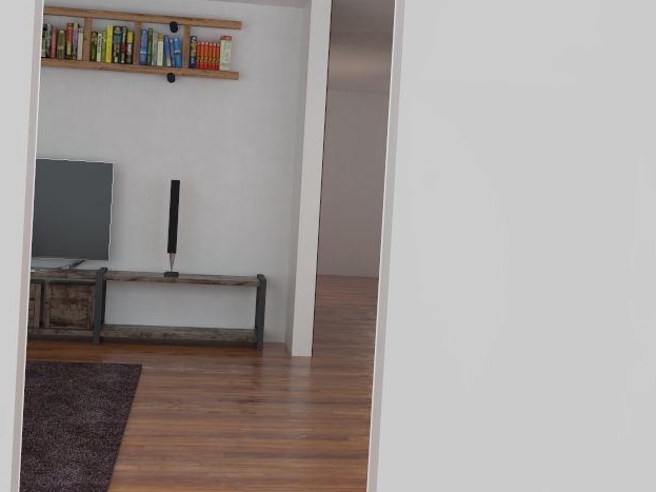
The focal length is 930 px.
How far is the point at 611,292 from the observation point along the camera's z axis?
211 cm

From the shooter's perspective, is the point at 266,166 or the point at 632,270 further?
the point at 266,166

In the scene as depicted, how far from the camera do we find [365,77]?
10960mm

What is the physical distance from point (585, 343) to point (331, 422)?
2770 mm

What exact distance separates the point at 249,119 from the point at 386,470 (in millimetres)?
5100

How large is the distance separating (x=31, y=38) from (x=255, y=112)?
5.05m

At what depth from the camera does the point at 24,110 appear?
1.90 m

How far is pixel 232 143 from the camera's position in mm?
6899

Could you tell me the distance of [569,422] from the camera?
2112 mm

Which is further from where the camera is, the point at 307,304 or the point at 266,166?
the point at 266,166

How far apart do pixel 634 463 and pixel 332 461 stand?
209 centimetres

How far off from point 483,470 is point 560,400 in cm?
23

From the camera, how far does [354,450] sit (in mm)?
4267

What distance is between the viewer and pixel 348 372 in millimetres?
6054

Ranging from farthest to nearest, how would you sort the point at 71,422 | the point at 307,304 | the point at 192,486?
the point at 307,304 → the point at 71,422 → the point at 192,486

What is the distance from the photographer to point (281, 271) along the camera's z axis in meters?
7.02

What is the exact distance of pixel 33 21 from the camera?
1.89 meters

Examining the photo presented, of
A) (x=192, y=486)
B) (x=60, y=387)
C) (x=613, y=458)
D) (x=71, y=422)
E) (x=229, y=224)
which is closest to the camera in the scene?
(x=613, y=458)

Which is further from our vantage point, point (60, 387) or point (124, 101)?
point (124, 101)

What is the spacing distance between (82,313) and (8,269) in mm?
4765

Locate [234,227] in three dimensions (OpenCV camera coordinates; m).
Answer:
(-0.70, -0.14, 6.94)

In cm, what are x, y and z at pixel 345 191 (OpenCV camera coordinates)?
(24, -75, 1268)

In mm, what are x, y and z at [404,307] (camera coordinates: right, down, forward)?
(167, 132, 2040)
